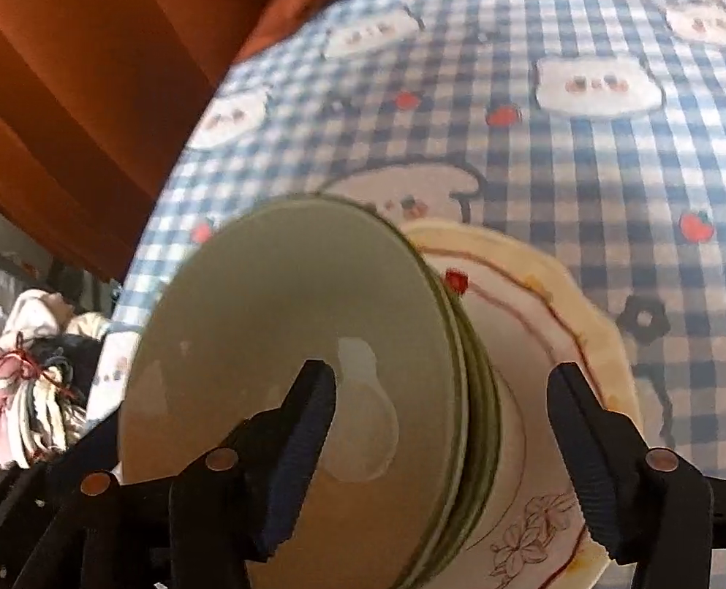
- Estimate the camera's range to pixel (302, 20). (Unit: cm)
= 44.0
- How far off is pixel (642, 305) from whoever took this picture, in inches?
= 8.3
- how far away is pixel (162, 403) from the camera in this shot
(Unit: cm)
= 15.4
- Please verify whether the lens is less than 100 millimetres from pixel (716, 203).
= No.
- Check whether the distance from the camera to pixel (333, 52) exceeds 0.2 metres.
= Yes.
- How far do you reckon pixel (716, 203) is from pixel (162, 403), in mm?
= 314
